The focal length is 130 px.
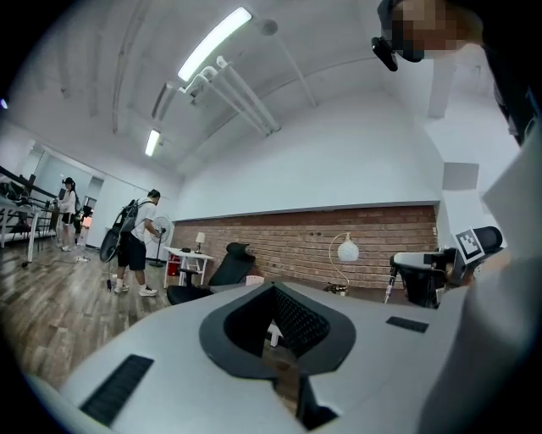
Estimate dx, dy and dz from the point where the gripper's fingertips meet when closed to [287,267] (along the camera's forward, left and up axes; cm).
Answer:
(117.6, -16.0, -48.1)

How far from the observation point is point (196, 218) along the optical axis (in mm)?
2548

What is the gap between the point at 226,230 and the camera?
202.5 cm

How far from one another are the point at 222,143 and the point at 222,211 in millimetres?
1758

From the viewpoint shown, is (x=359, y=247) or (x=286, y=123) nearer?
(x=359, y=247)

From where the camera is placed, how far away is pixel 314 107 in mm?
1543

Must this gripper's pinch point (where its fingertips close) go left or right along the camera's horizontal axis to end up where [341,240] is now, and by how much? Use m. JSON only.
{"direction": "right", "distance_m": 0.633}

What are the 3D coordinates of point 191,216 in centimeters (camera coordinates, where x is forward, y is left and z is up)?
(271.0, 186.6, 0.5)

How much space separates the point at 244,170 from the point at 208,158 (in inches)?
76.47

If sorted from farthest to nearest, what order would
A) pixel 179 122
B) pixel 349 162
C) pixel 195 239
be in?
pixel 195 239, pixel 179 122, pixel 349 162

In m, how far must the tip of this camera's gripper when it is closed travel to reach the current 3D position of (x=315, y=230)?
1.209

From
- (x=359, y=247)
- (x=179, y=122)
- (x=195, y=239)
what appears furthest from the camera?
(x=195, y=239)

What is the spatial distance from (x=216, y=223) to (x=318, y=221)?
1.814m

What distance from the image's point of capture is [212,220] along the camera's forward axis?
7.784ft

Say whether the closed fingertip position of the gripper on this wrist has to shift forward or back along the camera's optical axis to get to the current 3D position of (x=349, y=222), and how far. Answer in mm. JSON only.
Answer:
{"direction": "forward", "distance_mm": 964}

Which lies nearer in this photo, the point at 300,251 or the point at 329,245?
the point at 329,245

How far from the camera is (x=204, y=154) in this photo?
301.8 cm

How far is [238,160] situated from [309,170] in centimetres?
146.4

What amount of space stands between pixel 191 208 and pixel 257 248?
2276 mm

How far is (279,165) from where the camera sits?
5.173 feet

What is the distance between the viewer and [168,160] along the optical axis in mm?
3367

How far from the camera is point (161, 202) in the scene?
143.32 inches

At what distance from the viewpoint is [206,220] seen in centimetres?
251.6

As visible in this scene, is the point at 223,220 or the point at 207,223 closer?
the point at 223,220

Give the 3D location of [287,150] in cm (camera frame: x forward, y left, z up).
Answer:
(157.5, -21.2, 88.1)

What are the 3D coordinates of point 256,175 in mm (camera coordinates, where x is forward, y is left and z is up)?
(1779, 221, 602)

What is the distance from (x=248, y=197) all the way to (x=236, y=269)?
94.3 cm
